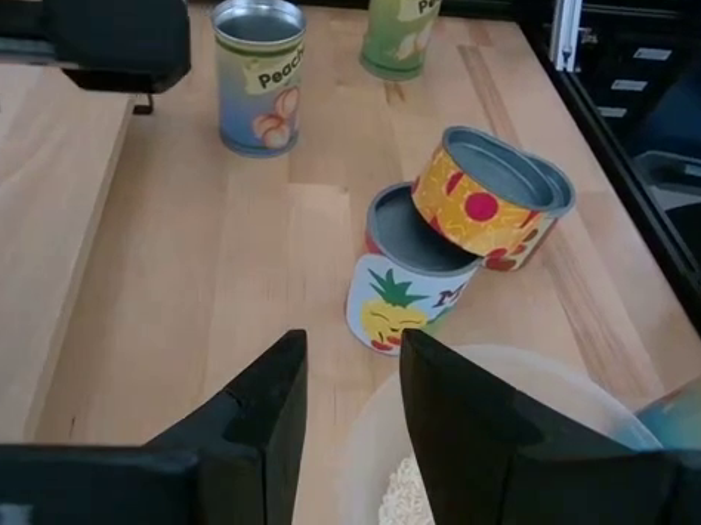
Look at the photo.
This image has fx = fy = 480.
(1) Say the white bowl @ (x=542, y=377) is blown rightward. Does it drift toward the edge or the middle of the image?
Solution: the edge
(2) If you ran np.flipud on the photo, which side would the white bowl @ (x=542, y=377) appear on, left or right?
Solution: right
